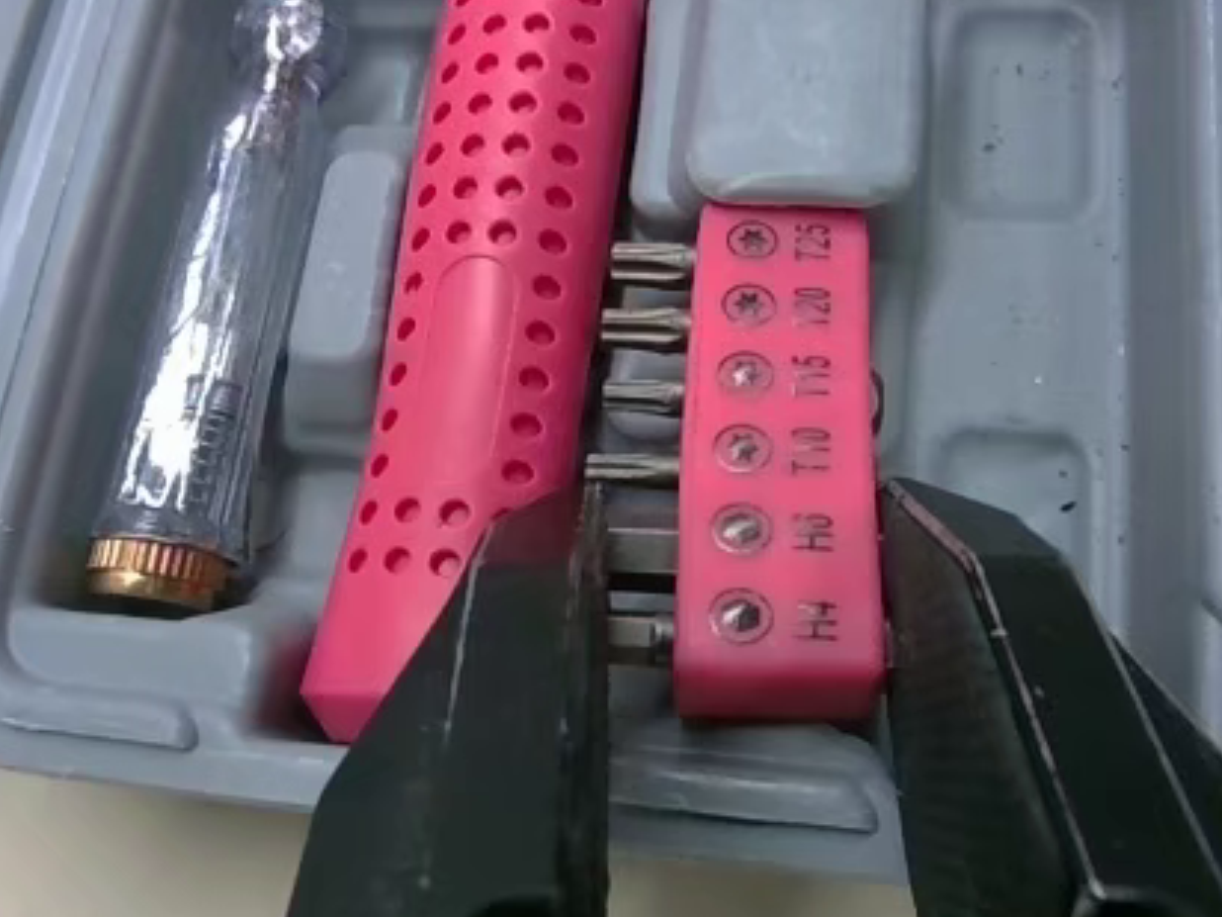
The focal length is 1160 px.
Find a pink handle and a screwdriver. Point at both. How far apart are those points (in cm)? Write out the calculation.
Pink handle: pixel (538, 37), depth ≈ 11.3 cm
Screwdriver: pixel (176, 523), depth ≈ 11.0 cm
Gap in the image plane ≈ 5.9 cm
Depth gap = 11.3 - 11.0 = 0.3 cm
Distance = sqrt(gap in the image plane^2 + depth gap^2) = sqrt(5.9^2 + 0.3^2) = 5.9 cm
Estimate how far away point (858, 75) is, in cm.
11.0
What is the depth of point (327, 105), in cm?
12.8
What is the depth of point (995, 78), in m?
0.12
